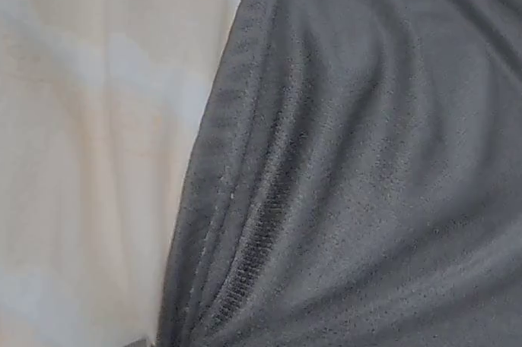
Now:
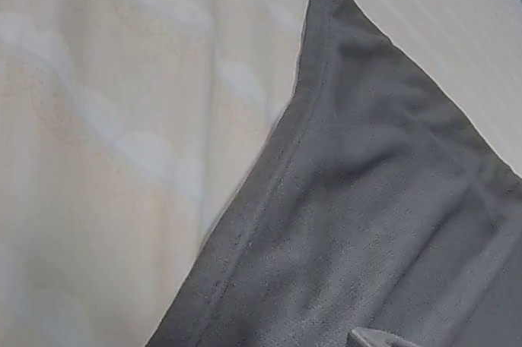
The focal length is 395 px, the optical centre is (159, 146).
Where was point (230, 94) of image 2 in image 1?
out of view
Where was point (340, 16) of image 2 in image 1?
out of view
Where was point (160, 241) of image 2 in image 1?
out of view
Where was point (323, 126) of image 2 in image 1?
out of view
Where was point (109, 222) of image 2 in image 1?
out of view
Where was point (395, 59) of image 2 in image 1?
out of view
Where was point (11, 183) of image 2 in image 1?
out of view
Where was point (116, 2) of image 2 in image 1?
out of view
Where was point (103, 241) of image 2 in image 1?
out of view
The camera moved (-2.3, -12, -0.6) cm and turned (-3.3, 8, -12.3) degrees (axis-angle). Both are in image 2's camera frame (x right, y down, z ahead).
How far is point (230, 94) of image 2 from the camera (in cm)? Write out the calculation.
Same point in image 1: out of view, so can't triangulate
Depth ≈ 19.7 cm
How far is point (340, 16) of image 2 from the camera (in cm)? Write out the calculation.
Same point in image 1: out of view, so can't triangulate
Depth ≈ 26.2 cm
